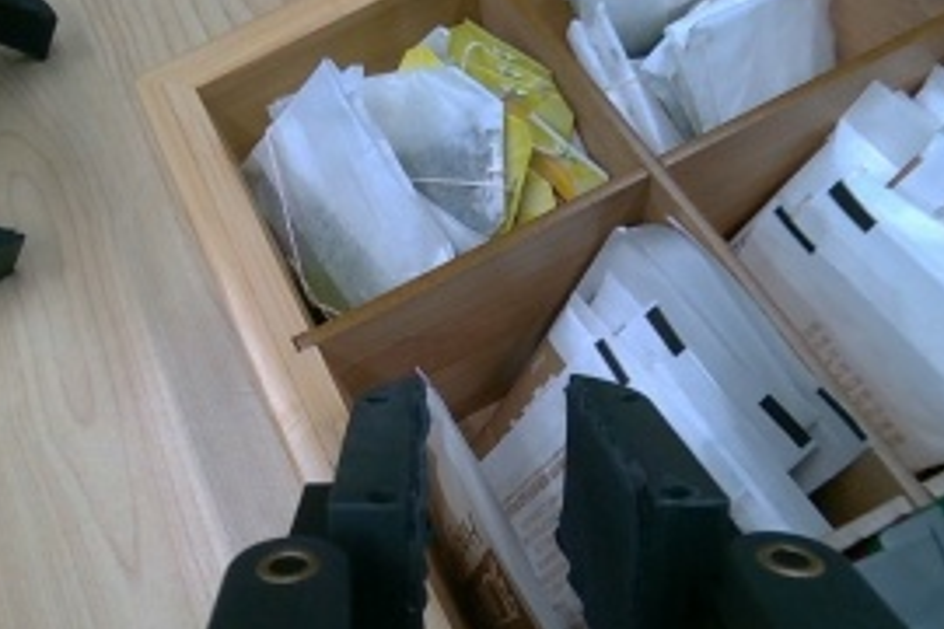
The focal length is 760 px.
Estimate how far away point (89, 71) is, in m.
0.280
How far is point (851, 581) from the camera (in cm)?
6.5
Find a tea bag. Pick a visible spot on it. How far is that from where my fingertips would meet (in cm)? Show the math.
Where the fingertips would meet: at (492, 428), depth ≈ 11.2 cm
Tea bag: at (435, 113), depth ≈ 15.7 cm
Ahead = object depth − fingertip depth = 15.7 − 11.2 = 4.5 cm
Right of the fingertips ≈ -0.8 cm
Down from the fingertips ≈ -6.2 cm
Total distance = √(ahead² + right² + down²) = √(4.5² + (-0.8)² + (-6.2)²) = 7.7 cm
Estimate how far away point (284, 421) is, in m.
0.129
